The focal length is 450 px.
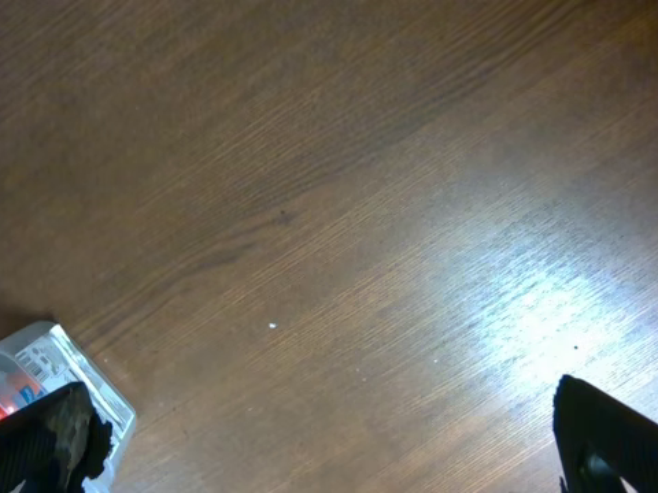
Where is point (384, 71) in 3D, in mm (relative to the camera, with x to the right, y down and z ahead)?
(39, -125, 318)

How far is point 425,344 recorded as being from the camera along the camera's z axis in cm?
36.2

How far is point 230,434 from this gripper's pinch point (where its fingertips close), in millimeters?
300

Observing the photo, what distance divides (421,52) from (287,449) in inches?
12.87

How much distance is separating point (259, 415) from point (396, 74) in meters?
0.28

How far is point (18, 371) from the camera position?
0.838 feet

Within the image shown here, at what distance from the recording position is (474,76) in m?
0.33

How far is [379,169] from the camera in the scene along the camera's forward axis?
13.03 inches

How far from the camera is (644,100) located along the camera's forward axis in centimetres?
34.3

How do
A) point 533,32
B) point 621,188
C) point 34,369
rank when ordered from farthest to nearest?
point 621,188
point 533,32
point 34,369

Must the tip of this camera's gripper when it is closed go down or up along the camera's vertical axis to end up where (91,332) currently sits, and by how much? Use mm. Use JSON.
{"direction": "down", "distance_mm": 31}

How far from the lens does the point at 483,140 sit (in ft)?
1.10

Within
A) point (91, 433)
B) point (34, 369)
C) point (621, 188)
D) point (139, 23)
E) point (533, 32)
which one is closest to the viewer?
point (91, 433)

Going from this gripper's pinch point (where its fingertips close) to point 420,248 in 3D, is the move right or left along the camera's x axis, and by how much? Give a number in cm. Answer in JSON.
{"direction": "right", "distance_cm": 7.5}

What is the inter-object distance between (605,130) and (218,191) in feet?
0.96

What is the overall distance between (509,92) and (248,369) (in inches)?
11.33

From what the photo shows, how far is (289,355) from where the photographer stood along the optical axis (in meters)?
0.35

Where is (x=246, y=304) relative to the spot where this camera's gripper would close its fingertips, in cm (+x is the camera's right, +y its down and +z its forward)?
(-5.9, 1.0, 24.5)

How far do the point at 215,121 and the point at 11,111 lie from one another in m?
0.14

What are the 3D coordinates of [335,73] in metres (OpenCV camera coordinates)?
(0.004, -0.123, 0.314)

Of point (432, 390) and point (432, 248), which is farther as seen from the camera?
point (432, 390)

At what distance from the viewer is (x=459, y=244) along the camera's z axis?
13.74 inches

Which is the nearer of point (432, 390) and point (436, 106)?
point (436, 106)

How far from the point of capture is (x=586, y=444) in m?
0.08

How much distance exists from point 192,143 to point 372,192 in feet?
0.44

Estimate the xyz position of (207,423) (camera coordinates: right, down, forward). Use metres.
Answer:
(-0.098, 0.144, 0.356)

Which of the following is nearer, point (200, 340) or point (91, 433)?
point (91, 433)
